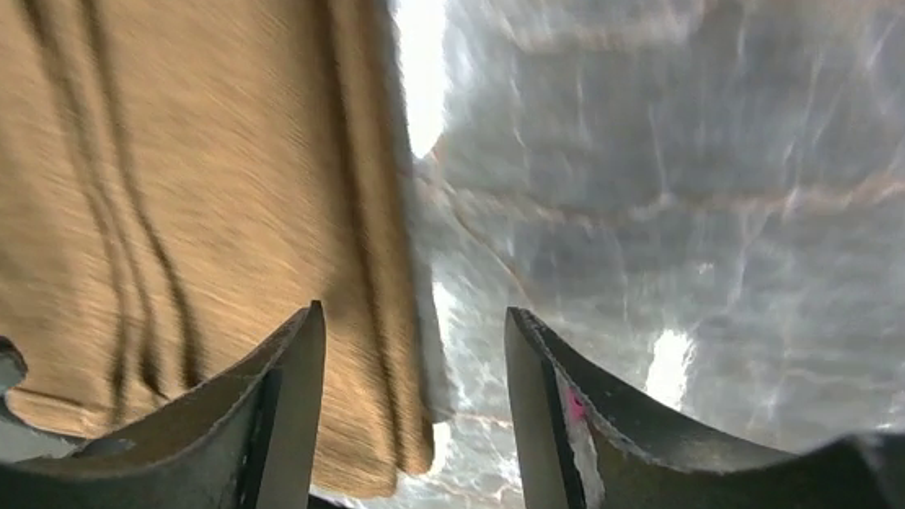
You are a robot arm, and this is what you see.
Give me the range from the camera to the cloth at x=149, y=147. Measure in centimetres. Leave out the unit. 16.6
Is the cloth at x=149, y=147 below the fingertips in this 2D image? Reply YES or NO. NO
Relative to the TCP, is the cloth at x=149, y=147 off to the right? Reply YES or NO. NO
